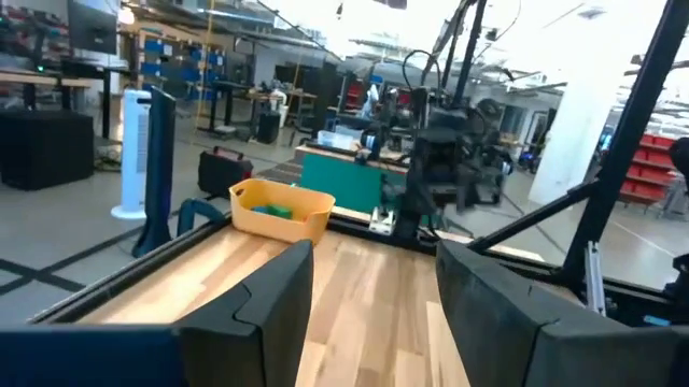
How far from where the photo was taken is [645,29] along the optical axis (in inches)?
142.54

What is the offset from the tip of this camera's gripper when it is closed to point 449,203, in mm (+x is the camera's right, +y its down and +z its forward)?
(144, -9, 416)

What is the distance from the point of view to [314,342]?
433 millimetres

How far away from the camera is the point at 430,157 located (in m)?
0.538

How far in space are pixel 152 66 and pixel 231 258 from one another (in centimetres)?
463.1

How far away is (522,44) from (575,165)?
4.990 feet

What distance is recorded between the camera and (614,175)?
0.672 meters

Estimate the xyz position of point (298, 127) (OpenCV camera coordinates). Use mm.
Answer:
(-633, -913, 4587)

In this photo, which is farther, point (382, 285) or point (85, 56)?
point (85, 56)

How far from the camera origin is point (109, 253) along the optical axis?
6.681 feet

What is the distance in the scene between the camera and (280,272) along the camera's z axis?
8.0cm

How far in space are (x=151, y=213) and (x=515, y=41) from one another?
417.4cm

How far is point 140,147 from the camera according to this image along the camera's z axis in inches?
95.12

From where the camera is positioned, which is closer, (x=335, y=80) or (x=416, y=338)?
(x=416, y=338)

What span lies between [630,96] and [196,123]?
484.2 centimetres

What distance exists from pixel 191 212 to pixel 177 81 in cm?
452.2

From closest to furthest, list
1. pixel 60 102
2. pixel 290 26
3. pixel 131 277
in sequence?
pixel 131 277, pixel 60 102, pixel 290 26

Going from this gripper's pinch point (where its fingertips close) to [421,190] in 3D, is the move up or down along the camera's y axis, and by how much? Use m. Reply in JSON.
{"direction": "up", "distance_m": 0.028}

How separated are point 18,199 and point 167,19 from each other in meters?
3.052

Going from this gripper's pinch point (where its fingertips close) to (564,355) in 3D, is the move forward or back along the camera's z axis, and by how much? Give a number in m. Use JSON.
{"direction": "back", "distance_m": 0.055}

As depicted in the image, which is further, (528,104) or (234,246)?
(528,104)

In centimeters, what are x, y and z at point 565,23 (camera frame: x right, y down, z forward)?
(245.4, -195.2, 387.1)

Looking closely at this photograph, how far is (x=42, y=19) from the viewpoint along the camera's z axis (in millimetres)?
3088

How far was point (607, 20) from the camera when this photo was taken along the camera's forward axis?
3.726m

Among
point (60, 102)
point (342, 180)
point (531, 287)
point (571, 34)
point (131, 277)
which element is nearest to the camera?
point (531, 287)

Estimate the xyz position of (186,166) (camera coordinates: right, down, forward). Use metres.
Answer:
(-1.773, -0.341, 3.850)

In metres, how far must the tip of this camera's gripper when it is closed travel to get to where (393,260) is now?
0.617
